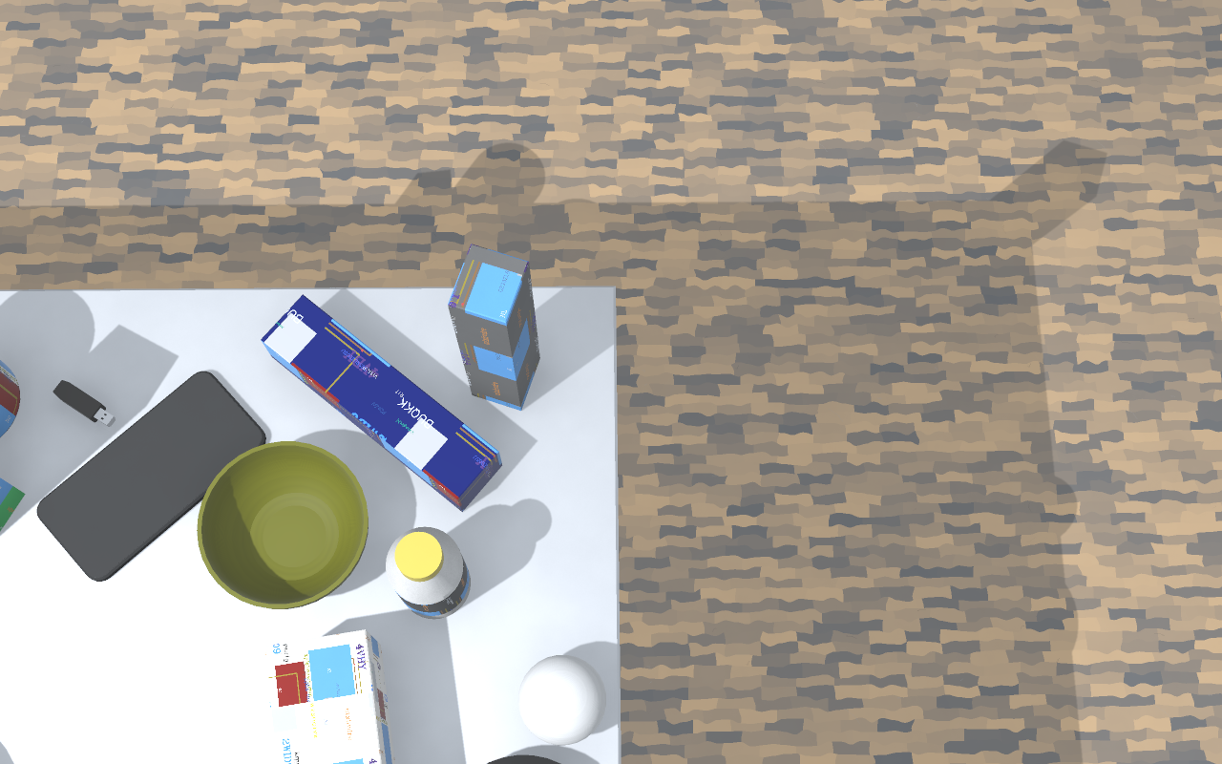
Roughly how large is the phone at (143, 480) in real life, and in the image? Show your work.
Real size: about 15.6 cm
Edges: (64, 548), (237, 402)
Apparent size = sqrt((237 - 64)^2 + (548 - 402)^2) = 226 px
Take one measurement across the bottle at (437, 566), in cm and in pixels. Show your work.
Real size: about 4.8 cm
Edges: (398, 593), (460, 552)
Apparent size = sqrt((460 - 398)^2 + (593 - 552)^2) = 74 px
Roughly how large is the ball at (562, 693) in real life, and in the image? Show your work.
Real size: about 5.7 cm
Edges: (562, 655), (562, 744)
Apparent size = 744 - 655 = 89 px
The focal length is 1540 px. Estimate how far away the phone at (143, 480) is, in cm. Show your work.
Distance = focal length * real size / apparent size = 1540 * 15.6 / 226 = 106.3 cm
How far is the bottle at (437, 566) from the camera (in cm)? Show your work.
Distance = focal length * real size / apparent size = 1540 * 4.8 / 74 = 99.9 cm
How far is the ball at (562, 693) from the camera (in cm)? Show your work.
Distance = focal length * real size / apparent size = 1540 * 5.7 / 89 = 98.6 cm
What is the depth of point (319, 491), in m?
1.089
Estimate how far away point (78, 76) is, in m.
2.189
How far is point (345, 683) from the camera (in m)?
0.985
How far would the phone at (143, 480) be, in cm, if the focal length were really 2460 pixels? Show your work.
Distance = focal length * real size / apparent size = 2460 * 15.6 / 226 = 169.8 cm
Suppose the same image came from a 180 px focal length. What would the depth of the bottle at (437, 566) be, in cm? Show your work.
Distance = focal length * real size / apparent size = 180 * 4.8 / 74 = 11.7 cm
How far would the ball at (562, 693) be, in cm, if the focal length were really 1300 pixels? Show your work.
Distance = focal length * real size / apparent size = 1300 * 5.7 / 89 = 83.3 cm
